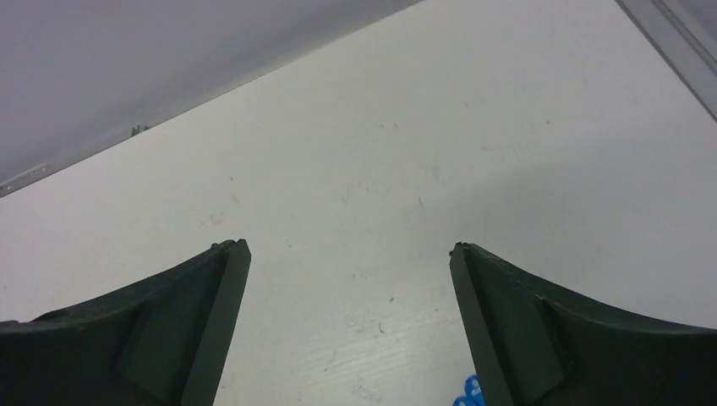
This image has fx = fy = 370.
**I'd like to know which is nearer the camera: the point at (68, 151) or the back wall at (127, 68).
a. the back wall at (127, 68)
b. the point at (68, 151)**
a

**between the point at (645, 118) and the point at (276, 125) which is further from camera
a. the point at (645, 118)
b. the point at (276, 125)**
b

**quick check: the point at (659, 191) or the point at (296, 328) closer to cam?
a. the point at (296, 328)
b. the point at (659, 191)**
b

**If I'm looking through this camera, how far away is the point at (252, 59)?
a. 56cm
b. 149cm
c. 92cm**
a

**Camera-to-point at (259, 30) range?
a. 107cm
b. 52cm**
b

